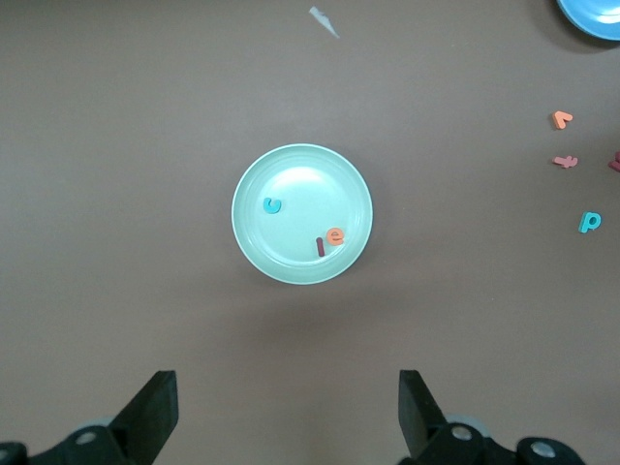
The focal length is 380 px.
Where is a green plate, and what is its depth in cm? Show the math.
Pixel: (317, 191)
Opposite edges: (252, 164), (352, 264)
Size in the image = sqrt((352 - 252)**2 + (264 - 164)**2) = 141 px
Real size ~ 19.9 cm
Depth = focal length * real size / size in the image = 380 * 19.9 / 141 = 53.6 cm
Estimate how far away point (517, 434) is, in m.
0.605
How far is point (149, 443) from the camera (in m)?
0.125
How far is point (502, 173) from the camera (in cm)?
54.5
